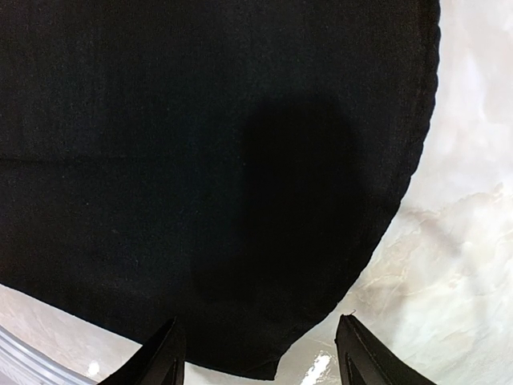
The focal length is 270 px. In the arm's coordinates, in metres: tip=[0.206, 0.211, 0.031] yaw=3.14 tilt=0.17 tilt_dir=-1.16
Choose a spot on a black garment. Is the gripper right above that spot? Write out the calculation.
Black garment: pixel (209, 162)
Going straight down, the gripper lands at: (263, 308)
Offset right in the image ≈ -0.018 m
Offset up in the image ≈ 0.060 m
Image right, in the arm's axes = (cos(yaw), sin(yaw)) = (cos(3.14), sin(3.14)) = (-1.000, 0.002)
Image up, in the arm's axes = (-sin(yaw), cos(yaw)) = (-0.002, -1.000)
Move = offset right * image right + offset up * image up = -0.018 * (-1.000, 0.002) + 0.060 * (-0.002, -1.000) = (0.018, -0.060) m
New position = tip + move = (0.206, 0.211) + (0.018, -0.060) = (0.224, 0.151) m
Length of the move = sqrt(0.018^2 + (-0.060)^2) = 0.063 m
Lined up (within 0.02 m)? 0.063 >= 0.02, so no
